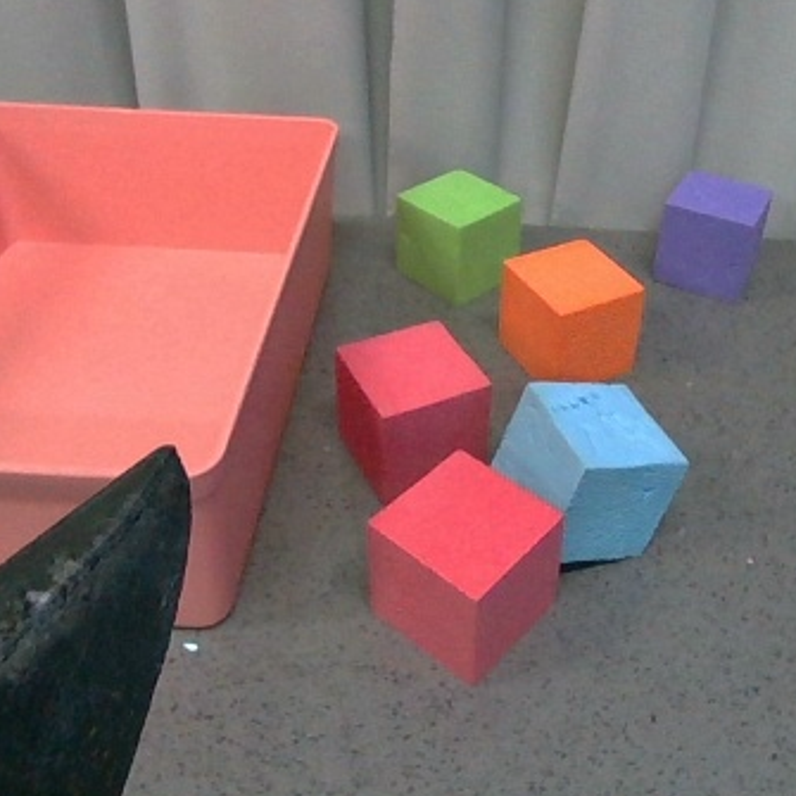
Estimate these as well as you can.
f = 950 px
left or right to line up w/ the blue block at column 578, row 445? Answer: Easy: right.
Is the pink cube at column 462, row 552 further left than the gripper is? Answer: Yes.
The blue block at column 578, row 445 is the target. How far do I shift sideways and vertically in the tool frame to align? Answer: You'd move 3.0 cm right and 19.0 cm down.
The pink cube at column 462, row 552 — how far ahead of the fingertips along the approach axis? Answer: I'd say 20.2 cm.
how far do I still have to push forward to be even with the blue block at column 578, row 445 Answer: About 25.3 cm.
